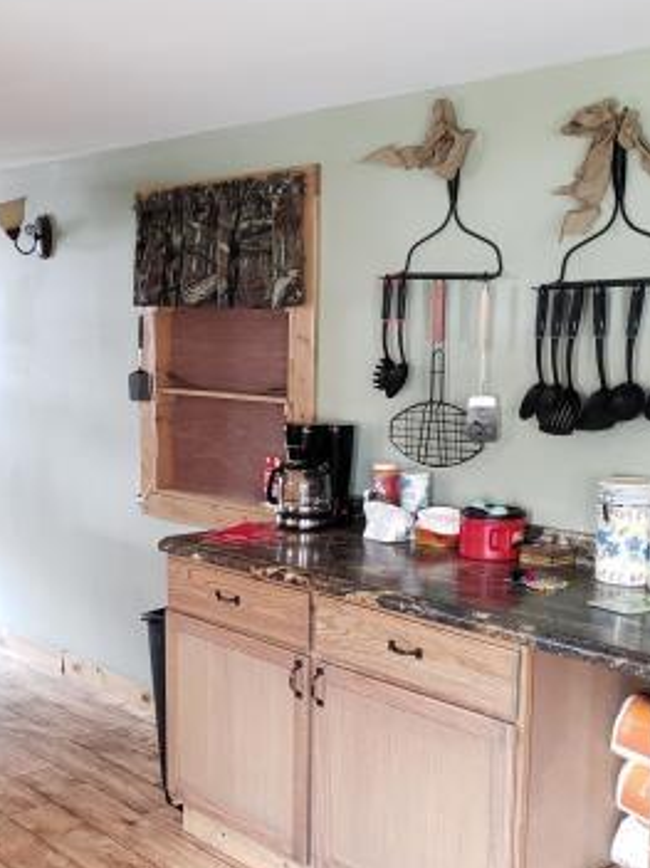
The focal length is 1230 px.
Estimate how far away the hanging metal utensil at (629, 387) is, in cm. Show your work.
Opposite edges: (629, 287), (629, 420)
Physical span: about 30.7 cm
Apparent span = 420 - 287 = 133 px
Distance = focal length * physical span / apparent span = 1230 * 30.7 / 133 = 283.9 cm
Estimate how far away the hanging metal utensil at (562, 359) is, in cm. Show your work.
Opposite edges: (575, 286), (558, 435)
Physical span: about 36.1 cm
Apparent span = sqrt((575 - 558)^2 + (435 - 286)^2) = 150 px
Distance = focal length * physical span / apparent span = 1230 * 36.1 / 150 = 296.0 cm
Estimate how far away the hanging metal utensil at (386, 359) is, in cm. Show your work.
Opposite edges: (388, 275), (388, 398)
Physical span: about 33.9 cm
Apparent span = 398 - 275 = 123 px
Distance = focal length * physical span / apparent span = 1230 * 33.9 / 123 = 339.0 cm
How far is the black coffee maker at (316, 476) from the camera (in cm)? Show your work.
Opposite edges: (310, 422), (310, 531)
Physical span: about 31.4 cm
Apparent span = 531 - 422 = 109 px
Distance = focal length * physical span / apparent span = 1230 * 31.4 / 109 = 354.3 cm
